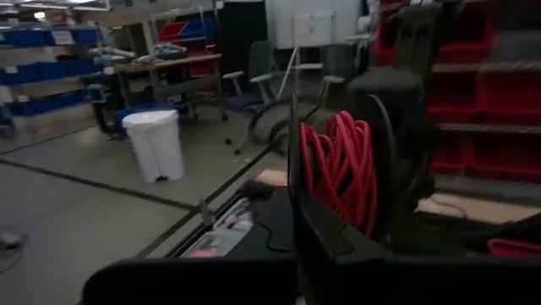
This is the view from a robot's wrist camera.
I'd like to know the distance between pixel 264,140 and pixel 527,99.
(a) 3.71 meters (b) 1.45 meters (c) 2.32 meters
(c) 2.32 meters
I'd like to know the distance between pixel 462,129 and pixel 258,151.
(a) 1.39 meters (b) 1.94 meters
(b) 1.94 meters
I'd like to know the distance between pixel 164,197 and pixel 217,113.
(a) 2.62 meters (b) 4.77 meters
(a) 2.62 meters
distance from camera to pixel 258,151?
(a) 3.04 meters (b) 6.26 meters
(a) 3.04 meters
